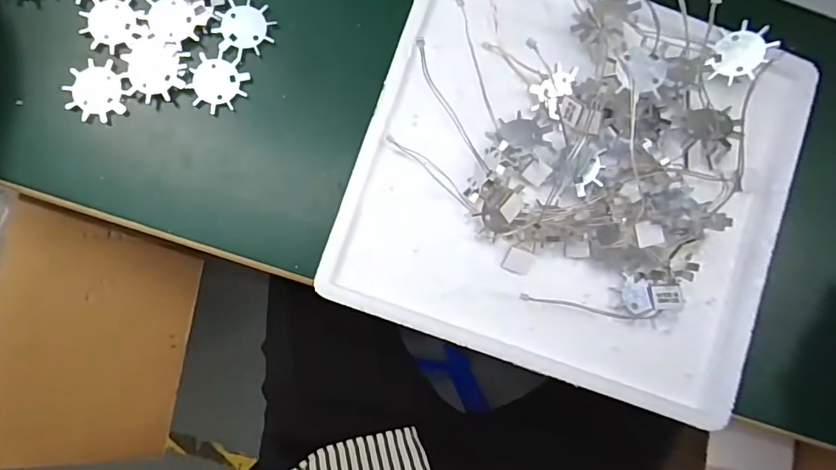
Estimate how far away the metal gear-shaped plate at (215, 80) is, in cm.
31.8
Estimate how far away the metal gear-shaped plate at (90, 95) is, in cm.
31.0
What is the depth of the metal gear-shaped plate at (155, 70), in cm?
31.4
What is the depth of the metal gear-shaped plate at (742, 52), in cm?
31.3
